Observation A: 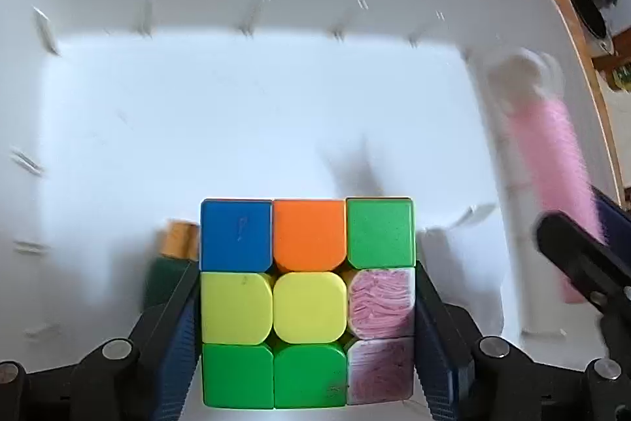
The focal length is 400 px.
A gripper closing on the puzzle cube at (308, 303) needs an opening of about 2 cm.
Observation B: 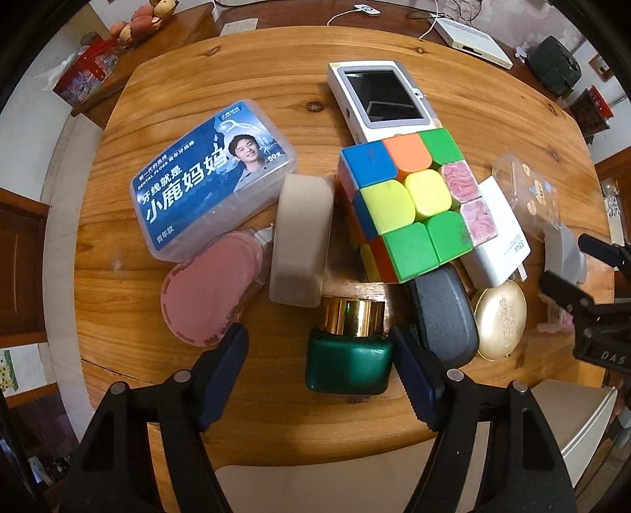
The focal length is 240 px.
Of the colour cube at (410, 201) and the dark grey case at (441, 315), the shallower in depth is the colour cube.
